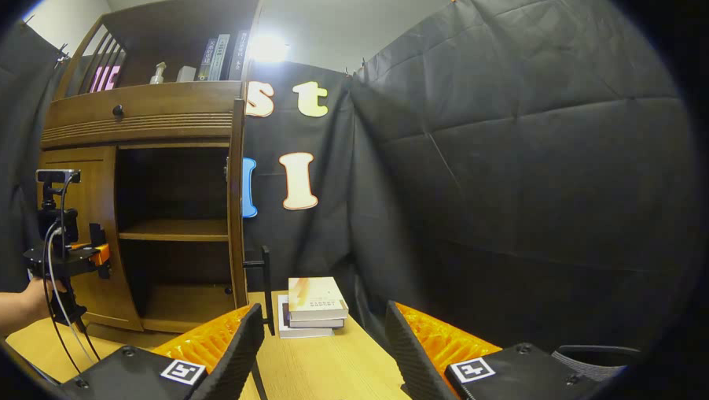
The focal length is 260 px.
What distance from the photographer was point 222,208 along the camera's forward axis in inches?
30.38

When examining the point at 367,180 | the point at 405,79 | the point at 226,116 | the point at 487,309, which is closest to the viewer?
the point at 226,116

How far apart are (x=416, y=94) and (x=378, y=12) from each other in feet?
2.692

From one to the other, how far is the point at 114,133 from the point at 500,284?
98.2cm

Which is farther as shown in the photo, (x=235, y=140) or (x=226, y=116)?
(x=226, y=116)

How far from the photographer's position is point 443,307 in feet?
2.335

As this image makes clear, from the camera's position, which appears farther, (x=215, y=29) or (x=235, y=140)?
(x=215, y=29)

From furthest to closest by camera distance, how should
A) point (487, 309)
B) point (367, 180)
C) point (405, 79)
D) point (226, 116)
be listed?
point (367, 180) > point (405, 79) > point (487, 309) > point (226, 116)

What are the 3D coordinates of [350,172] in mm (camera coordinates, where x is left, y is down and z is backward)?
(21, -164, -1301)

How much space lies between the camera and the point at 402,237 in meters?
0.946

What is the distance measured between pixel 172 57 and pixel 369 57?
1137 millimetres

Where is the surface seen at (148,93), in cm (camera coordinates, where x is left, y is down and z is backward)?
(43.7, -26.9, -36.2)

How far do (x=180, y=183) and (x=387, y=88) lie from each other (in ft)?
3.051

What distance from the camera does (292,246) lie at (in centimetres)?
120.4

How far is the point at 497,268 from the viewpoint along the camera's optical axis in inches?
21.34

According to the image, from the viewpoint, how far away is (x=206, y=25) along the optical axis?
0.537 metres

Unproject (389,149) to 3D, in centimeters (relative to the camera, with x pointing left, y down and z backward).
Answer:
(-14.6, -23.3, -100.2)

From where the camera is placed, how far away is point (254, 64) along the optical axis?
3.757 feet

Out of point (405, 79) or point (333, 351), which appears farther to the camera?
point (405, 79)

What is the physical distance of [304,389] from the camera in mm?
397

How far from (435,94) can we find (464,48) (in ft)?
0.681

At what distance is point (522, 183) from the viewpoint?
47.3 cm

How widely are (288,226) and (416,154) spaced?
0.721m
